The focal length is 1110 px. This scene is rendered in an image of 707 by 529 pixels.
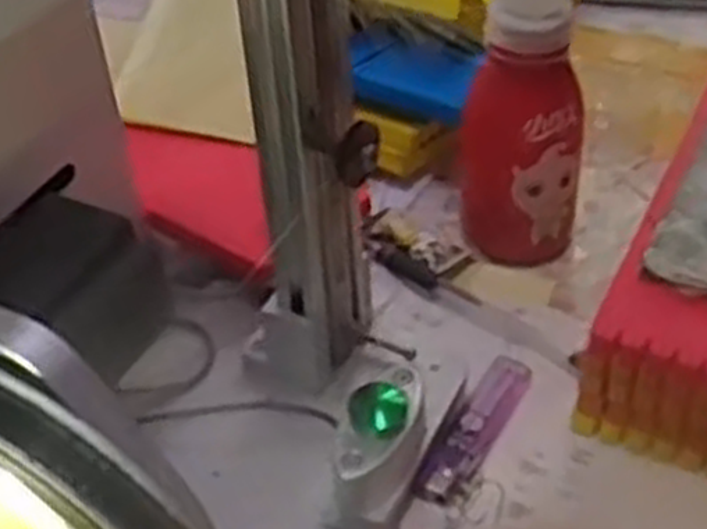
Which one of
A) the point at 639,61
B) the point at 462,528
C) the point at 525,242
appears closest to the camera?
the point at 462,528

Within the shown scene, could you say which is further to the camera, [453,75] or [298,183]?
[453,75]

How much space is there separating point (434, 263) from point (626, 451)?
0.14 m

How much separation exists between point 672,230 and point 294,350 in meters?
0.17

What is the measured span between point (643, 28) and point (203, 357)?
38.7 centimetres

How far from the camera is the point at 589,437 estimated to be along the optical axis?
483 mm

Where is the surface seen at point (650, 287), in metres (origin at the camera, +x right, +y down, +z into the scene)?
(0.125, 0.010, 0.464)

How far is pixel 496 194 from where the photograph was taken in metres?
0.55

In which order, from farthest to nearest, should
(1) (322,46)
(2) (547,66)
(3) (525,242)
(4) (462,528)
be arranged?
(3) (525,242), (2) (547,66), (4) (462,528), (1) (322,46)

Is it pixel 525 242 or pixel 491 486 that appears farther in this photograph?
pixel 525 242

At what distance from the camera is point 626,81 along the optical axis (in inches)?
26.68

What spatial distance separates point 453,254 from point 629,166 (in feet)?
0.41

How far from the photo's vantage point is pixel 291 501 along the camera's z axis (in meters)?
0.44

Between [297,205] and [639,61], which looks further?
[639,61]

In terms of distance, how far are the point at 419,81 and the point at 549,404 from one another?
0.19m

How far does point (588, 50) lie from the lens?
0.71m

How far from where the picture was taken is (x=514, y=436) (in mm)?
485

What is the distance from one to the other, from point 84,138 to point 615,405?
25.6cm

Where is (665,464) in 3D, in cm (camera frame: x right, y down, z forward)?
(13.3, 8.4, 47.4)

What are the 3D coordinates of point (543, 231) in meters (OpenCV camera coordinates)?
(0.095, -0.016, 0.553)

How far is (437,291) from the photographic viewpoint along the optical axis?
540mm

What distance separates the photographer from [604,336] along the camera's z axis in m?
0.45

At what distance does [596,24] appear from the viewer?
728 mm
